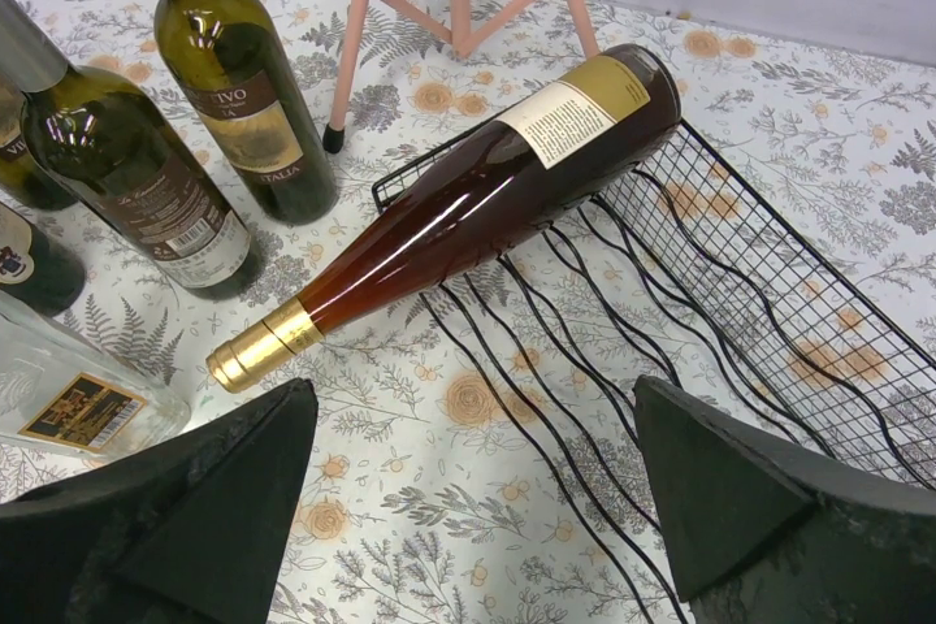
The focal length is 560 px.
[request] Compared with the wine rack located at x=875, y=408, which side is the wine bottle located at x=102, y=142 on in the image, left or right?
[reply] left
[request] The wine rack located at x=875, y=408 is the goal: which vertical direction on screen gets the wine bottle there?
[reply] down
